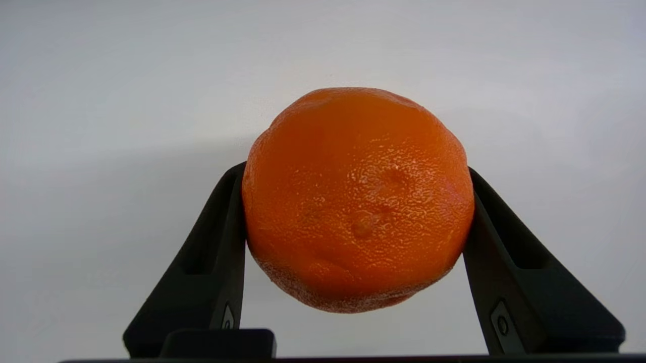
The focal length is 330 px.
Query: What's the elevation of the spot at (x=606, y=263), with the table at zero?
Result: roughly 0.0cm
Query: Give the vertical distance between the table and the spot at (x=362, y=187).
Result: roughly 14.0cm
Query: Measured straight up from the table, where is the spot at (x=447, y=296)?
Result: roughly 0.0cm
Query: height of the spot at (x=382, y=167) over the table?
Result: roughly 13.9cm
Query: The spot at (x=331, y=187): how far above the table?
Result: roughly 13.9cm
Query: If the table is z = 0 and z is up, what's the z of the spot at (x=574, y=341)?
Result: roughly 16.0cm
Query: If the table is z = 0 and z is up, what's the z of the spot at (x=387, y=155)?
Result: roughly 13.8cm
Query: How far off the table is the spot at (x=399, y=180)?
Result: roughly 13.9cm
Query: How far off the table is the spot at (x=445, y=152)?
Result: roughly 13.1cm
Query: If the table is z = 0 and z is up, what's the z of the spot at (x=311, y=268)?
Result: roughly 13.8cm
